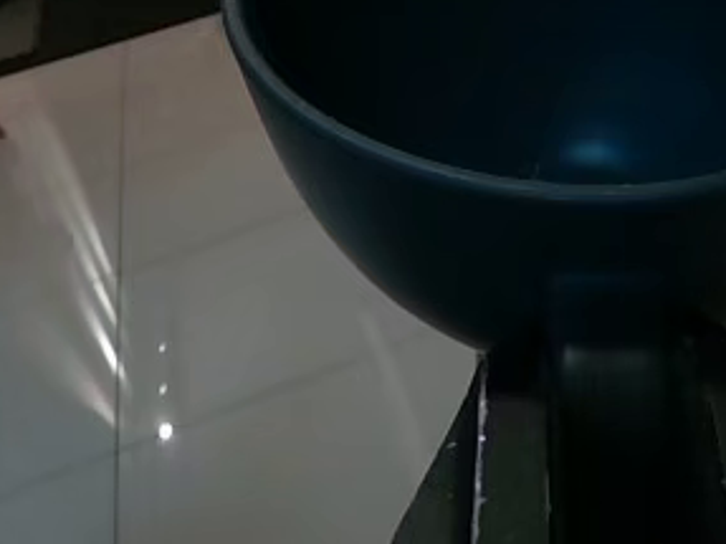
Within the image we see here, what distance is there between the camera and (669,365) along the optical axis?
8.8cm

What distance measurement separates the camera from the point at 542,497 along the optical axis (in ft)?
0.25

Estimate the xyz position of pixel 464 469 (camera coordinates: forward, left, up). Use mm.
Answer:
(81, -8, -15)

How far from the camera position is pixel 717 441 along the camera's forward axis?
7.8 centimetres

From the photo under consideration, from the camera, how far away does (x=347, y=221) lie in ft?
0.35

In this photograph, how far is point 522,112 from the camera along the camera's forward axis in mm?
170

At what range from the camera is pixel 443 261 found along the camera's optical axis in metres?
0.10

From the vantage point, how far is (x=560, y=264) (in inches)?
3.72

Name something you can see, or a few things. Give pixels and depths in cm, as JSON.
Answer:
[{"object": "bowl", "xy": [590, 54], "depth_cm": 16.6}]

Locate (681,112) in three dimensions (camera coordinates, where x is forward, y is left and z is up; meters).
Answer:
(0.163, -0.053, 0.026)

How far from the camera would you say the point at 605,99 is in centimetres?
16.8
